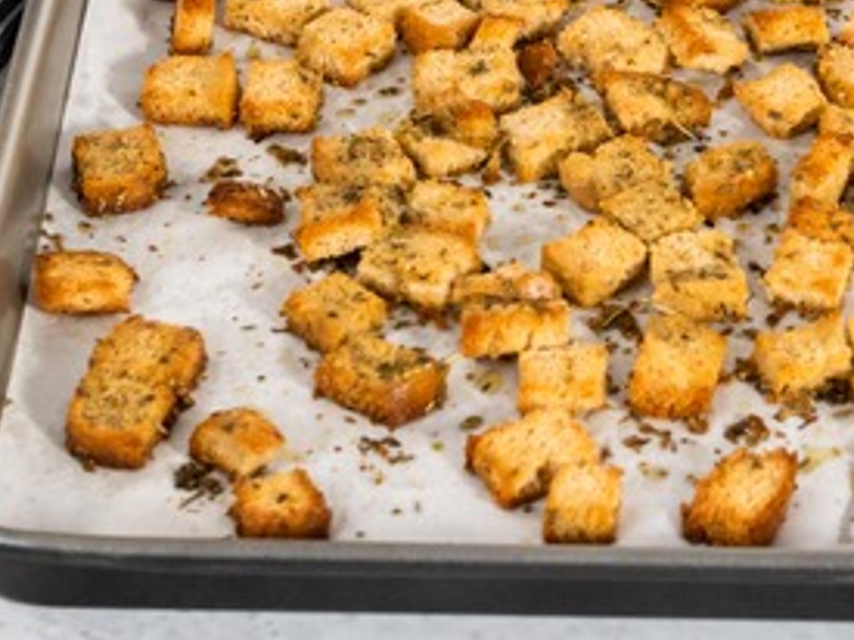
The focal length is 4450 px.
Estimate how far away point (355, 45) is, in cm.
118.4
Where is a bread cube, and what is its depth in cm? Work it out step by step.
Location: (131, 393)
Edges: (85, 461), (175, 324)
Apparent size = sqrt((175 - 85)^2 + (461 - 324)^2) = 164 px
Physical size: about 3.9 cm
Depth = focal length * physical size / apparent size = 4450 * 3.9 / 164 = 105.8 cm
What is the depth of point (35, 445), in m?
1.075
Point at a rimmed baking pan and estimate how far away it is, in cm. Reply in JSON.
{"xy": [411, 523], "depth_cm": 105.2}
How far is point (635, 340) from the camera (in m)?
1.099
